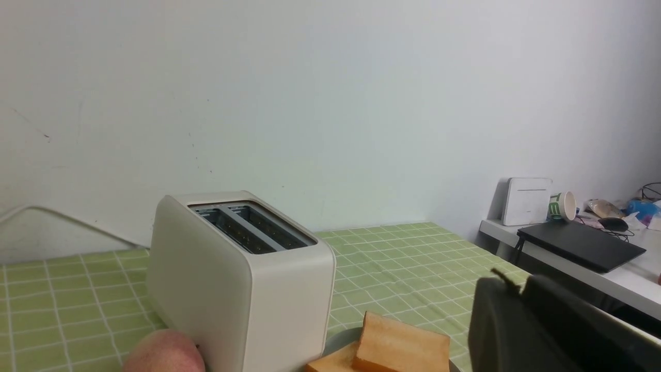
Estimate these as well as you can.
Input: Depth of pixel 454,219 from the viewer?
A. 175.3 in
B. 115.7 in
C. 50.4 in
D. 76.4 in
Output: C
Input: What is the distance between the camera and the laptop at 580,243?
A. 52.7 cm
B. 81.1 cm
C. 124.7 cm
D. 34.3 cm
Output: C
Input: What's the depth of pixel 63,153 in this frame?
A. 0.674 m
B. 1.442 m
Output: A
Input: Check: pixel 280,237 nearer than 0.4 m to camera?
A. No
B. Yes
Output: A
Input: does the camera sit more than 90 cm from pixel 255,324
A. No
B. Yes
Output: A
